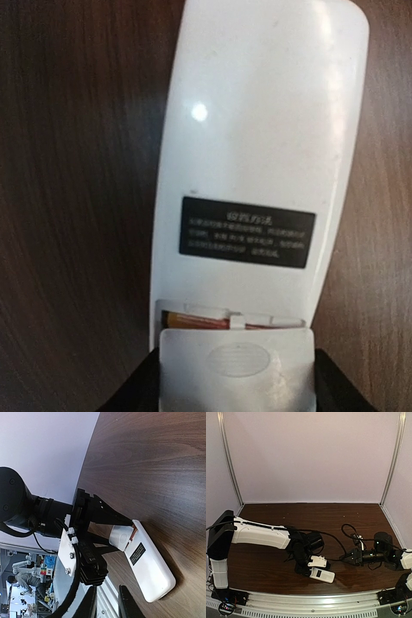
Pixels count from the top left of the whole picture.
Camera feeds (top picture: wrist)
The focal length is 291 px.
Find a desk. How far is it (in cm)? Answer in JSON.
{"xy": [54, 214], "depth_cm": 10.0}
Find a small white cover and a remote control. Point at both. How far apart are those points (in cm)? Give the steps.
Small white cover: pixel (236, 360), depth ≈ 7.9 cm
Remote control: pixel (253, 127), depth ≈ 7.3 cm
Difference across the image ≈ 6.6 cm
Depth difference = 7.9 − 7.3 = 0.6 cm
Total distance = √(difference across the image² + depth difference²) = √(6.6² + 0.6²) = 6.6 cm
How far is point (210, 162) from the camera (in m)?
0.08
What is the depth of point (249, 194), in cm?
7.7
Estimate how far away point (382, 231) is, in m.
0.10
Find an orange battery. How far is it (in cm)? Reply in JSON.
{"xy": [197, 321], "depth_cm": 8.6}
